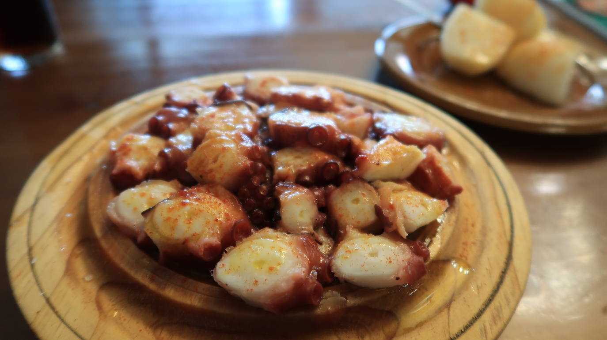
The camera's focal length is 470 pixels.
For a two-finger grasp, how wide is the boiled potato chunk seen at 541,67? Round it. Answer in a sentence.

Measured across, the boiled potato chunk seen at 541,67 comes to 2 in.

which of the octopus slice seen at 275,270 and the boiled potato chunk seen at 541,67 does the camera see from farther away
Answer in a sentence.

Comparing the octopus slice seen at 275,270 with the boiled potato chunk seen at 541,67, the object at greater depth is the boiled potato chunk.

